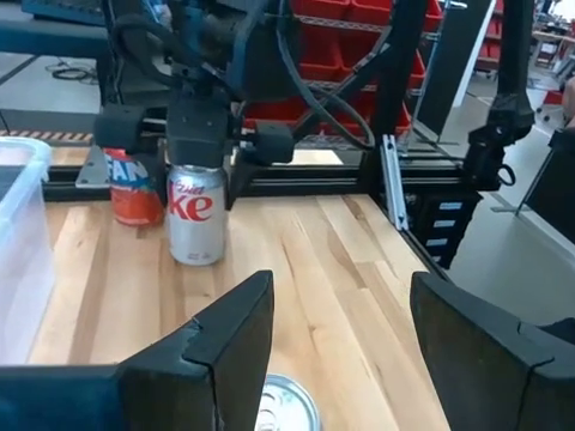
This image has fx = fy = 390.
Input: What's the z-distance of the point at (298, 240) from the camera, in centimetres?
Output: 52.9 centimetres.
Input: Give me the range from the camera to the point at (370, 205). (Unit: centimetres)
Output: 63.0 centimetres.
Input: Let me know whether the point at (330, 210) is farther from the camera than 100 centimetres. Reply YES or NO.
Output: NO.
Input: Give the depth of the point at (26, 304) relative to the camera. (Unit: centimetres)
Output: 34.3 centimetres.
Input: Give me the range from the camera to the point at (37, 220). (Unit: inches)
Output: 14.0 inches.
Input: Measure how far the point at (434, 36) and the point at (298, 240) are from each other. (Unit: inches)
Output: 93.5 inches.
